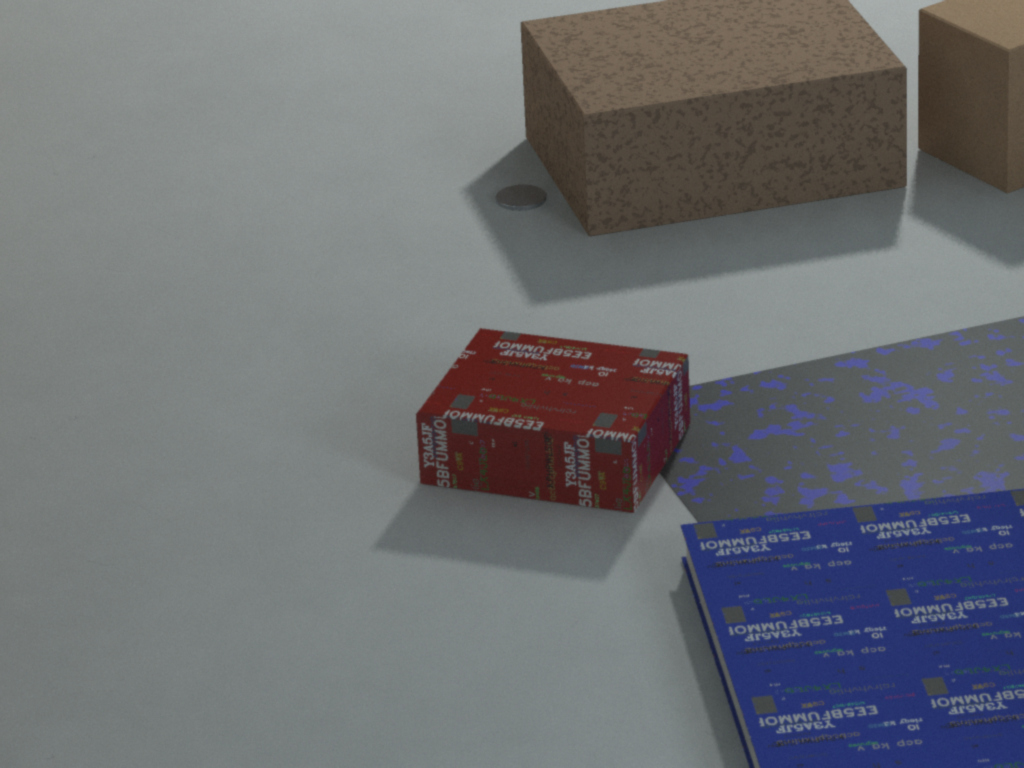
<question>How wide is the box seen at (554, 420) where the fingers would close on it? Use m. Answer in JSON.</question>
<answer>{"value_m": 0.10}</answer>
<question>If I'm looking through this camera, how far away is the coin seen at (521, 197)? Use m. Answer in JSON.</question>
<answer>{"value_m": 1.71}</answer>
